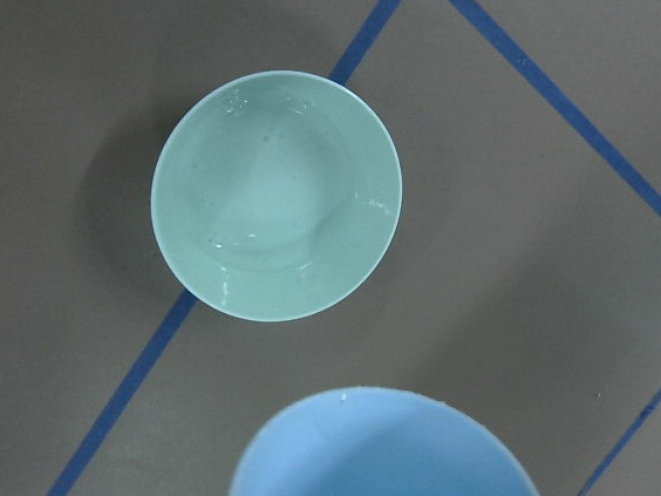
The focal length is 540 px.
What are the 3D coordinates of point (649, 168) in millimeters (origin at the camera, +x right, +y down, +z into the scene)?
(221, -55, 377)

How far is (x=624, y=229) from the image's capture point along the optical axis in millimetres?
388

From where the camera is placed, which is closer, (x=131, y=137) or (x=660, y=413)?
(x=131, y=137)

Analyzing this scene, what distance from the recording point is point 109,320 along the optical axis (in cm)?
29.2

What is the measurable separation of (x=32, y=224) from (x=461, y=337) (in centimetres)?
27.1

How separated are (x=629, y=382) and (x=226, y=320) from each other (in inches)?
13.38

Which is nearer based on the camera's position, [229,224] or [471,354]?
[229,224]

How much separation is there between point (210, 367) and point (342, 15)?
21.0 cm

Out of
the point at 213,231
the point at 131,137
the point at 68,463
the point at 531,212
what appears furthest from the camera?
the point at 531,212

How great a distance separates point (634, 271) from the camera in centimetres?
40.5

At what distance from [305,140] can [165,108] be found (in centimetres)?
7.2

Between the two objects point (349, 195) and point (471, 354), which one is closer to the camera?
point (349, 195)

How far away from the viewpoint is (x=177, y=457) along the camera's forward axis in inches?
13.10

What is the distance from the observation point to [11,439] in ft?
0.970

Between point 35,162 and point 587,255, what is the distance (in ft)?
1.150

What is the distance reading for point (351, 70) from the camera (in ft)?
0.953

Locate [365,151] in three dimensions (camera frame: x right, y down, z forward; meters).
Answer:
(0.018, -0.049, 0.279)

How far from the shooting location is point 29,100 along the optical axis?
0.247 m

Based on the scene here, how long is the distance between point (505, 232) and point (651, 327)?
17.4 centimetres

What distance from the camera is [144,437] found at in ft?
1.054

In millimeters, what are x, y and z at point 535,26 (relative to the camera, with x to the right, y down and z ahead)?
(118, -128, 315)

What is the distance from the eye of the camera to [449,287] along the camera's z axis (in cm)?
35.7

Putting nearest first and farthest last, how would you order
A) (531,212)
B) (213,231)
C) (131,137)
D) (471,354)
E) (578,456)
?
1. (131,137)
2. (213,231)
3. (531,212)
4. (471,354)
5. (578,456)
